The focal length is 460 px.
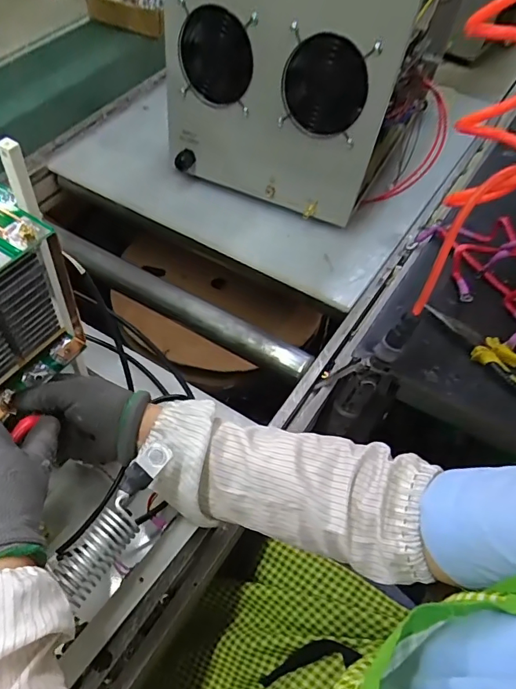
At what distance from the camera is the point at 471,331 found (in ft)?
2.18

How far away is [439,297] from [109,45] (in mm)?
947

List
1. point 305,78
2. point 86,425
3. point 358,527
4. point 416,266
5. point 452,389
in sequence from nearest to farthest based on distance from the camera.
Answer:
point 358,527 < point 86,425 < point 452,389 < point 305,78 < point 416,266

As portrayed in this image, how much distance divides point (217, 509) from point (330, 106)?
1.847 feet

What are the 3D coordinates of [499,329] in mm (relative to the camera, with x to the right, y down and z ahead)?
(315, -6, 688)

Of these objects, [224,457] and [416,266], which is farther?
[416,266]

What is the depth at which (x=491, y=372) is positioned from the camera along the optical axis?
64.0 cm

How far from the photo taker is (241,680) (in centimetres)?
50.6

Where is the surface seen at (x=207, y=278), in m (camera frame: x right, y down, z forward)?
(-0.112, -0.121, 0.986)

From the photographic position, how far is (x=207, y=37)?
0.71 meters

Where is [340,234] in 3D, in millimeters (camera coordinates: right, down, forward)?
(122, -159, 812)

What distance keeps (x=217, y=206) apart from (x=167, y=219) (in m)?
0.09

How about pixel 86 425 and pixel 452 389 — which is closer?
pixel 86 425

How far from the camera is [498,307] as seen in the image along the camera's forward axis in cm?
72.1

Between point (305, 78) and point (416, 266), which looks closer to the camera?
point (305, 78)

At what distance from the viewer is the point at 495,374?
2.098ft

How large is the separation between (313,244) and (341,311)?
0.13m

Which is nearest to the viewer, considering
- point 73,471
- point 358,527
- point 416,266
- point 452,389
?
point 358,527

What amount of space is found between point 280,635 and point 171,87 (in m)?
0.78

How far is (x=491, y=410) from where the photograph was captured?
1.966 ft

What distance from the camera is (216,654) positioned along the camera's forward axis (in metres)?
0.52

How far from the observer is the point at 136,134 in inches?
36.87

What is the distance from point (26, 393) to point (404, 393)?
18.60 inches
